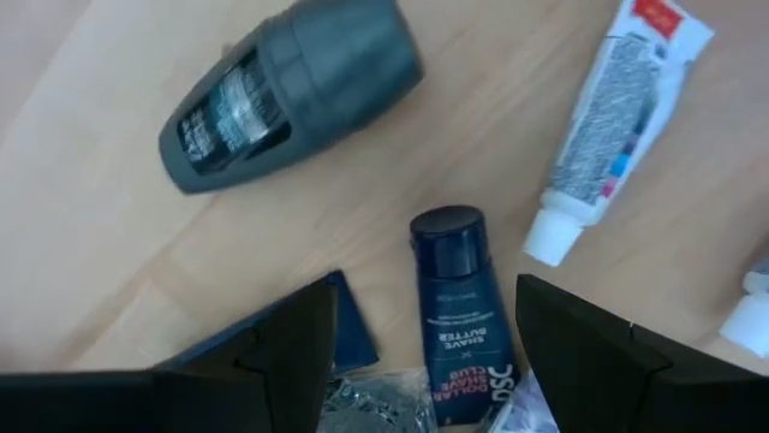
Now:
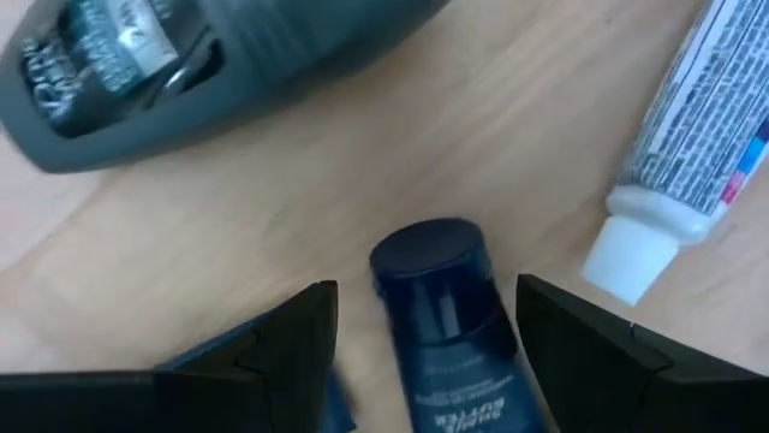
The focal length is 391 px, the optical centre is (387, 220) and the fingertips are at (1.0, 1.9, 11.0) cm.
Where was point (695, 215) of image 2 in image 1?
[584, 205]
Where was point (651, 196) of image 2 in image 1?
[558, 194]
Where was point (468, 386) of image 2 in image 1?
[463, 314]
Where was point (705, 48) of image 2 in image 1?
[588, 97]
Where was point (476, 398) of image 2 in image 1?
[468, 323]
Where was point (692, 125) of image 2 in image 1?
[581, 147]
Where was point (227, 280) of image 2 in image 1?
[293, 258]
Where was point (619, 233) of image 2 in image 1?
[545, 220]
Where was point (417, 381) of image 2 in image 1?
[429, 307]
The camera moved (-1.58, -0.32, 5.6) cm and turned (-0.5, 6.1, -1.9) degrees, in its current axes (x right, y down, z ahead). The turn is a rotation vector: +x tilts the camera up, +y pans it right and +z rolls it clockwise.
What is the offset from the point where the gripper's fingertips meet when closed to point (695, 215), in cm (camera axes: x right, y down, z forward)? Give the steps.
Match in image 1: (584, 205)
Lens distortion: small
Corrected for the turn = (584, 205) rotated by (0.5, -6.1, 1.9) degrees = (535, 208)
Shift in x = 535 - 695 = -160 px
Pixels from centre = 535 - 387 = 148 px
Depth = (focal length · move right - pixels from centre · move ahead) / shift = (391 · (-1.58) - 148 · 5.6) / (-160) = (-617.78 - 828.8) / (-160) = -1446.58 / (-160) = 9.0 cm
Right of the camera = (x - centre x) · depth / focal length = (695 - 387) · 9.0 / 391 = 7.1 cm
Down from the camera = (y - centre y) · depth / focal length = (215 - 220) · 9.0 / 391 = -0.1 cm
Offset = (right, down, depth) - fingertips = (7.1, -0.1, 9.0) - (1.0, 1.9, 11.0) = (6.1, -2.0, -2.0) cm
Would the fingertips close on that exact spot? no
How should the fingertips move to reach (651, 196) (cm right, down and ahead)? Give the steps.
Match in image 1: (558, 194)
Lens distortion: small
Corrected for the turn = (558, 194) rotated by (0.5, -6.1, 1.9) degrees = (511, 196)
Shift in x = 511 - 651 = -140 px
Pixels from centre = 511 - 387 = 124 px
Depth = (focal length · move right - pixels from centre · move ahead) / shift = (391 · (-1.58) - 124 · 5.6) / (-140) = (-617.78 - 694.4) / (-140) = -1312.18 / (-140) = 9.4 cm
Right of the camera = (x - centre x) · depth / focal length = (651 - 387) · 9.4 / 391 = 6.3 cm
Down from the camera = (y - centre y) · depth / focal length = (196 - 220) · 9.4 / 391 = -0.6 cm
Offset = (right, down, depth) - fingertips = (6.3, -0.6, 9.4) - (1.0, 1.9, 11.0) = (5.3, -2.5, -1.6) cm
Would the fingertips close on that exact spot? no
